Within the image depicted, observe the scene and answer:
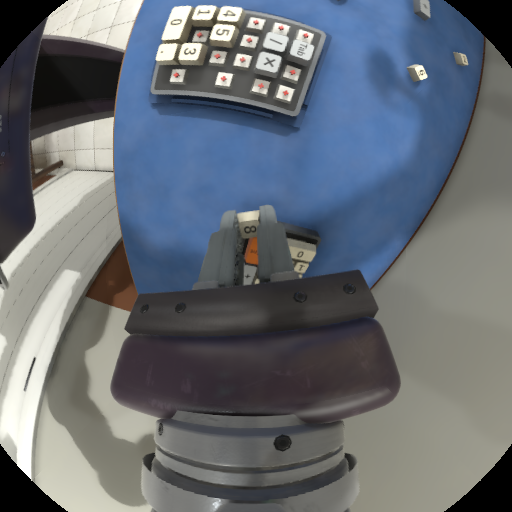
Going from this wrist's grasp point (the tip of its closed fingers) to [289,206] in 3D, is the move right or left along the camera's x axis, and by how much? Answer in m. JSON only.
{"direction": "right", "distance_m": 0.041}

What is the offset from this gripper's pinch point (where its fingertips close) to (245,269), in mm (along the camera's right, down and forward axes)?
(-8, 42, 69)

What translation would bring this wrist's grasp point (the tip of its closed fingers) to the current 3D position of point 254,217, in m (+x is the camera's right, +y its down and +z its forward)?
(0.003, -0.002, -0.013)

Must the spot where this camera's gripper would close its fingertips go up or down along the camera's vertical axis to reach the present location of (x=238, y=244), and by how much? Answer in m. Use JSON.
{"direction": "down", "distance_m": 0.018}

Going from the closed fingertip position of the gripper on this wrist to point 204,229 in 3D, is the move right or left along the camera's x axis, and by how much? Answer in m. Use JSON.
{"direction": "left", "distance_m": 0.057}

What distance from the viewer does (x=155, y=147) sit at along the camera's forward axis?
0.15 metres

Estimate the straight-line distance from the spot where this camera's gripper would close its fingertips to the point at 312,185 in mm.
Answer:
85

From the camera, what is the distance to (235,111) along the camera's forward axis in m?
0.14

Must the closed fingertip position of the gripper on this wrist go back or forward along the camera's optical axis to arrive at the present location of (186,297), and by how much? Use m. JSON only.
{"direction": "back", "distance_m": 0.082}

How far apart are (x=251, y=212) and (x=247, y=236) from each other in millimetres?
19

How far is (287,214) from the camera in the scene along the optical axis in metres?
0.21

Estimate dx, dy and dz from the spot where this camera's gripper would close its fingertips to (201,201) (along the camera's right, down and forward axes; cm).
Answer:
(-5.5, -3.3, 4.5)

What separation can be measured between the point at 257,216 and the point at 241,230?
0.02 meters

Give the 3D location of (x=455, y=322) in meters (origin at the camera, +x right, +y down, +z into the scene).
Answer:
(0.239, 0.080, 0.129)

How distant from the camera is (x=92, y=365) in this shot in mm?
236

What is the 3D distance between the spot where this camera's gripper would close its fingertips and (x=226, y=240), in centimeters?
4.4

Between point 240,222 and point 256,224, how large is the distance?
0.01 metres

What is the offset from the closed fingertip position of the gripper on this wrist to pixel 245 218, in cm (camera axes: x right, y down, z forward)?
(-0.3, -0.1, -1.2)

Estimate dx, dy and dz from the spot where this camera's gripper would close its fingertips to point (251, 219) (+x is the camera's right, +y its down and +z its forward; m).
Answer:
(0.001, 0.000, -0.014)

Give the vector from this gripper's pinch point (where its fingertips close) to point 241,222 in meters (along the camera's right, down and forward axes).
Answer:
(-0.006, 0.002, -0.014)
